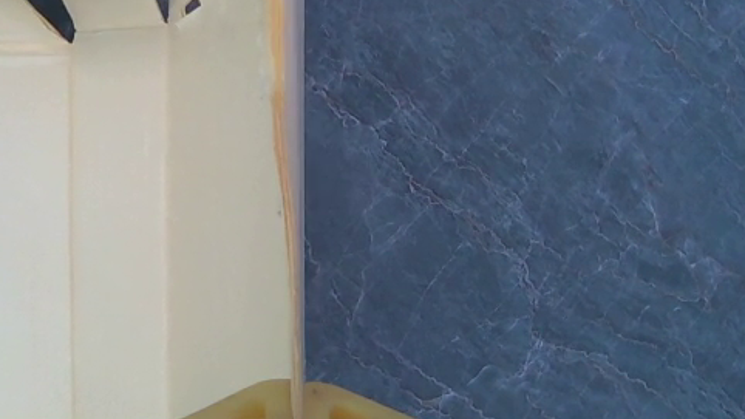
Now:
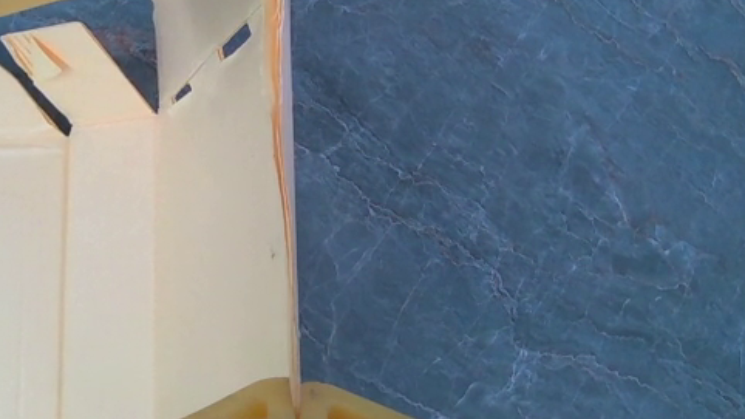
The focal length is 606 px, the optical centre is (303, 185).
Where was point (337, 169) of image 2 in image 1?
[384, 143]
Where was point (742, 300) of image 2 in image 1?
out of view
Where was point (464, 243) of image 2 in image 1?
[497, 231]
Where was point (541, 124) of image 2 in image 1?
[589, 125]
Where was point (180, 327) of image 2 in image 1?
[223, 275]
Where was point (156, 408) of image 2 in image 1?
[187, 349]
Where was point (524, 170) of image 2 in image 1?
[566, 168]
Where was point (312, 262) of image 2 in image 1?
[349, 230]
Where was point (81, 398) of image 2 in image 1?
[116, 330]
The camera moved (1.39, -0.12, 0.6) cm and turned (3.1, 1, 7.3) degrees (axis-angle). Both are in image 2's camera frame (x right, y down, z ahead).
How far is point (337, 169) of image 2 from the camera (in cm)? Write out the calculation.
In image 1: (384, 143)
Lens distortion: small
Corrected for the turn = (384, 143) rotated by (-3.1, -1, -7.3) degrees = (369, 167)
Parallax in x = 369 − 337 = 32 px
Pixels from centre = 369 − 303 = 66 px
Depth = (focal length × move right − pixels from centre × move ahead) / parallax = (606 × 1.39 − 66 × 0.6) / 32 = (842.34 − 39.6) / 32 = 802.74 / 32 = 25.1 cm
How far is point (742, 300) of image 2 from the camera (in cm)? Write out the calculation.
In image 1: out of view, so can't triangulate
Estimated depth ≈ 26.2 cm
